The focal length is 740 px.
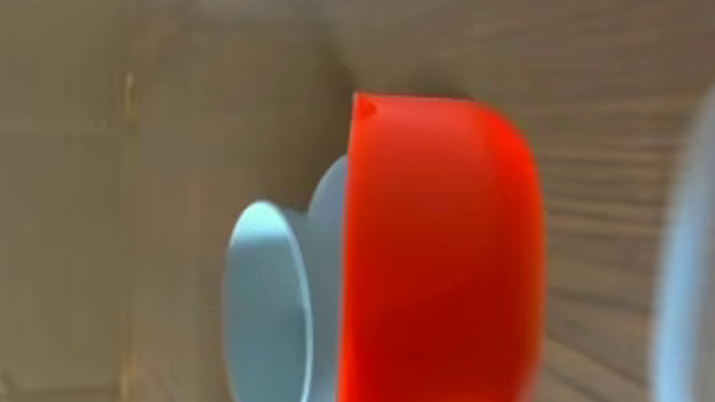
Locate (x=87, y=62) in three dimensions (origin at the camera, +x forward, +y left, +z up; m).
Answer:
(1.047, 0.386, 0.197)

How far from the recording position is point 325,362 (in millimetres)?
312

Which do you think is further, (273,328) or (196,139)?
(196,139)

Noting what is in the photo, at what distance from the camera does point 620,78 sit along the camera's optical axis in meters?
0.28

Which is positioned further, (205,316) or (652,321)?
(205,316)

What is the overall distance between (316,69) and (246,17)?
0.15 metres

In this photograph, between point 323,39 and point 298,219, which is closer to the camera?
point 298,219

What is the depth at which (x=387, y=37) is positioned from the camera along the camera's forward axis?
424mm

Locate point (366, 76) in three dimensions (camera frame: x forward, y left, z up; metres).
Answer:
(0.446, -0.005, 0.074)

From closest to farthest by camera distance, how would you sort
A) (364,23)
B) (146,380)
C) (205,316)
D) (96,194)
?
(364,23) → (205,316) → (146,380) → (96,194)

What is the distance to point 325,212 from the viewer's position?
0.40 meters

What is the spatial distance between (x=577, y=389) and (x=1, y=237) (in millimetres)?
925

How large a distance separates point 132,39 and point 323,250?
830 millimetres

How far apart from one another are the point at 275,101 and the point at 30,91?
23.53 inches

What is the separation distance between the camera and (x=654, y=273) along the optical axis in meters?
0.26

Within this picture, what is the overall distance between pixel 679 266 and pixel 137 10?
99.6 cm

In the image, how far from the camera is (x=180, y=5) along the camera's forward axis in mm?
826

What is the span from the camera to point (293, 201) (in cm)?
53.8

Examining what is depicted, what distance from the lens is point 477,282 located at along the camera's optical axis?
0.11 meters

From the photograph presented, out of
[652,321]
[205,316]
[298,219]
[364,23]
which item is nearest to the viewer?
[652,321]

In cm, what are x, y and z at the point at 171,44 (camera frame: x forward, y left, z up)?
(86.7, 21.9, 18.2)

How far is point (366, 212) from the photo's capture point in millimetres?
105

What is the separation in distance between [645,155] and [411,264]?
186 mm
